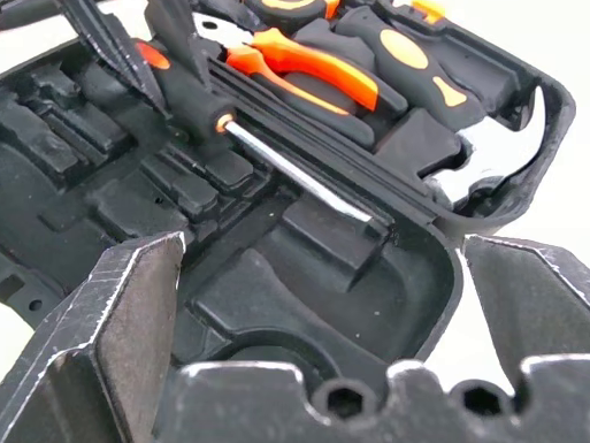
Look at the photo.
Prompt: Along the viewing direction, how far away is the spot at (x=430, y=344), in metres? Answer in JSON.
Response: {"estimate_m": 0.174}

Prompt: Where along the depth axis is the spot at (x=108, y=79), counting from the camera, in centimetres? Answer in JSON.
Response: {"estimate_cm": 25.7}

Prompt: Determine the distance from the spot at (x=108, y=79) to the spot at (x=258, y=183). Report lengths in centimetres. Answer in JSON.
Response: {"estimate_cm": 11.2}

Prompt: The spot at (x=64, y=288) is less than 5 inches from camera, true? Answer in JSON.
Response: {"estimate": false}

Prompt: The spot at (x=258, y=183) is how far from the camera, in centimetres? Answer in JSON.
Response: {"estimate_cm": 22.3}

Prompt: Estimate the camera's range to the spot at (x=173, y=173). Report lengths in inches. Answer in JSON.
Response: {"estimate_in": 8.7}

